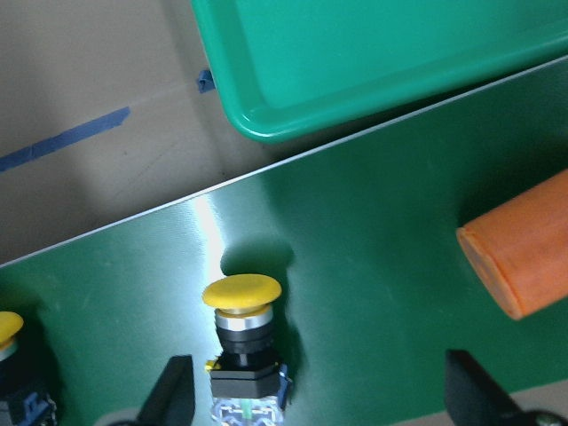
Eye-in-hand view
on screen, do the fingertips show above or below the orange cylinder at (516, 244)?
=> below
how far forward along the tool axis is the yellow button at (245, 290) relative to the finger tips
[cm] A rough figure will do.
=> approximately 4 cm
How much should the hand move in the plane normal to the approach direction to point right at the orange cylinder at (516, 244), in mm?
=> right: 81 mm, then up: 44 mm
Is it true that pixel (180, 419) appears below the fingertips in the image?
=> yes
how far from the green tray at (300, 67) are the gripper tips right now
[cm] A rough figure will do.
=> approximately 18 cm
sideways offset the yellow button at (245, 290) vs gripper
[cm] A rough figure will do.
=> left: 3 cm
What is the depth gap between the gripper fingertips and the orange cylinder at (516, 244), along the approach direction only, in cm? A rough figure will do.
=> approximately 1 cm
